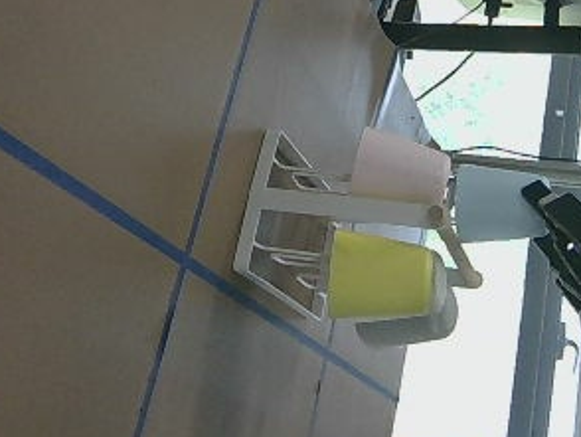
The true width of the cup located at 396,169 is 5.5 cm.
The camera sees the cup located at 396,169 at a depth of 80.8 cm.
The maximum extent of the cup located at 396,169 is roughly 8.4 cm.
